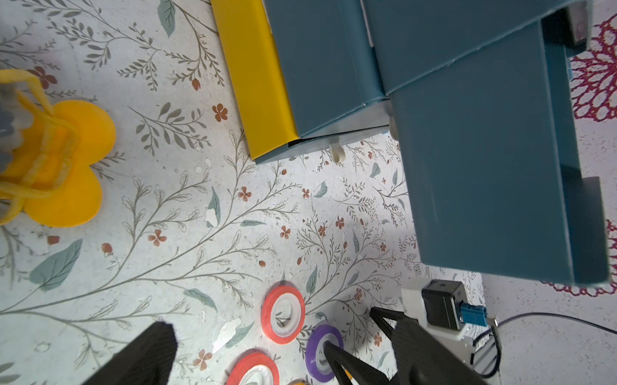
<question>Is the yellow panel located at [257, 74] farther from the camera than the yellow plush toy located at [59, 160]? (Y/N)</question>
<answer>Y</answer>
<question>Report the depth value at pixel [513, 7].</question>
<answer>3.8 inches</answer>
<question>Where along the depth axis is pixel [547, 369], counting from the camera?</question>
<answer>24.5 inches</answer>
<question>Report the depth value at pixel [526, 310].</question>
<answer>25.7 inches</answer>
<question>Would you say pixel [67, 29] or pixel [460, 357] is farther from the camera?</question>
<answer>pixel [460, 357]</answer>
